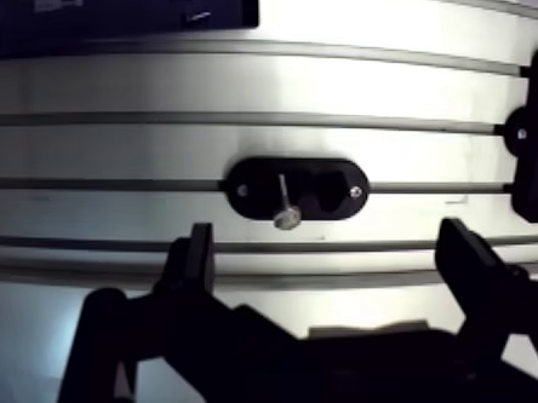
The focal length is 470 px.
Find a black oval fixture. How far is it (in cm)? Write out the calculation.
Pixel: (298, 189)
Endpoints: (224, 193), (370, 193)
Span in pixels = 370 − 224 = 146 px
Physical span ≈ 10.6 cm
Distance from the camera = focal length × physical span / span in pixels = 470 × 10.6 / 146 = 34.1 cm
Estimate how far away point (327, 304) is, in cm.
35.9
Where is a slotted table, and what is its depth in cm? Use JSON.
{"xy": [98, 82], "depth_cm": 30.8}
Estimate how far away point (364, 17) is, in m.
0.304
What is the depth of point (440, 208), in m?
0.353
